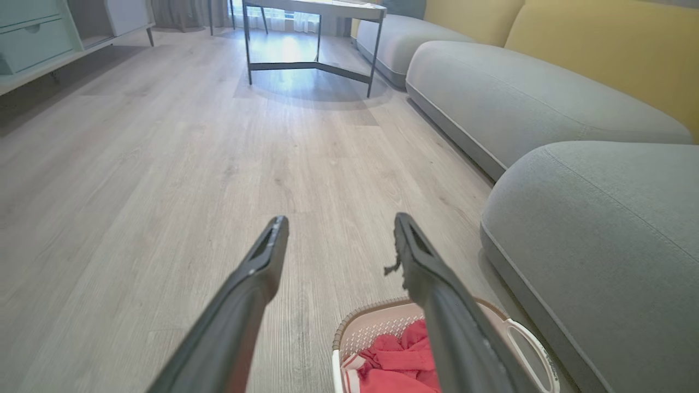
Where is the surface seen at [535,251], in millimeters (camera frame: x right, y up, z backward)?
(365, -127, -506)

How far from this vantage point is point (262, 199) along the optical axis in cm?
81.9

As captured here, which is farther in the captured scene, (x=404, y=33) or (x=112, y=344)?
(x=404, y=33)

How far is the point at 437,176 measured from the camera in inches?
40.30

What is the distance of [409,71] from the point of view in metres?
1.63

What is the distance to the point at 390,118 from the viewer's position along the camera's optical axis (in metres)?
1.44

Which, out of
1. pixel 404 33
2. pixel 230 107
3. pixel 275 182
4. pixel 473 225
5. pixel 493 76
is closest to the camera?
pixel 473 225

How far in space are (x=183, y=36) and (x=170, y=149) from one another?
7.163ft

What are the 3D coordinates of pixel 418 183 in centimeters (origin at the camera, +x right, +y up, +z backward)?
(25.7, 1.2, -96.9)

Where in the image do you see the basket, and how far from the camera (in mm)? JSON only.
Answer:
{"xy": [371, 332], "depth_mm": 449}

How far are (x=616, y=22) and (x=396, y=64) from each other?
112.8 centimetres

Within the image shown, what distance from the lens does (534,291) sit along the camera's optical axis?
1.659 feet

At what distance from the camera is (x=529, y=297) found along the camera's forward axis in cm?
52.4

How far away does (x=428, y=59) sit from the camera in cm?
143.1

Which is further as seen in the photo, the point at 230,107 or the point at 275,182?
the point at 230,107

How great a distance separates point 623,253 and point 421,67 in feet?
4.45

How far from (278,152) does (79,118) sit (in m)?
0.90

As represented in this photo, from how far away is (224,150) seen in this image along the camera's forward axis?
1.02 metres
